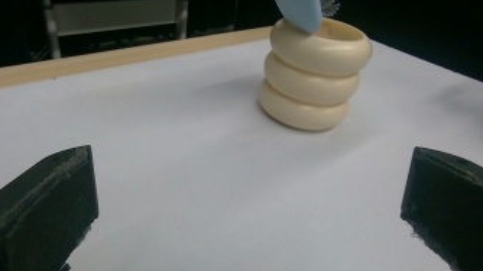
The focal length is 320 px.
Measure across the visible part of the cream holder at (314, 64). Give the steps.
Real size ~ 9.7 cm
Edge pixels: (264, 63), (358, 83)
Size in pixels = sqrt((358 - 264)**2 + (83 - 63)**2) = 96 px
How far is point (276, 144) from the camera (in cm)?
31.6
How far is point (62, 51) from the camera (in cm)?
185.9
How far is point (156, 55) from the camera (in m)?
0.500
